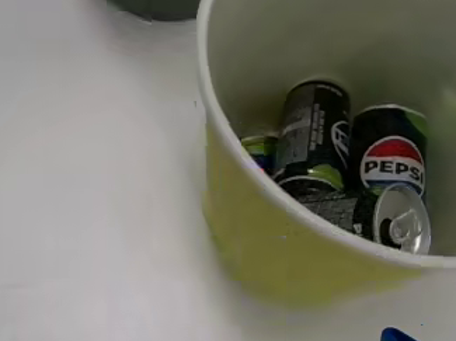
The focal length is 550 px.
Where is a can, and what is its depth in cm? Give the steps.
Position in the image: (385, 145)
Opposite edges: (352, 146), (426, 151)
Apparent span = sqrt((426 - 352)^2 + (151 - 146)^2) = 74 px
Physical span: about 4.9 cm
Depth = focal length * physical span / apparent span = 550 * 4.9 / 74 = 36.4 cm
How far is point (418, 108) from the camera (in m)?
0.398
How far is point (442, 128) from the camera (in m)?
0.386
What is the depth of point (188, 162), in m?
0.481
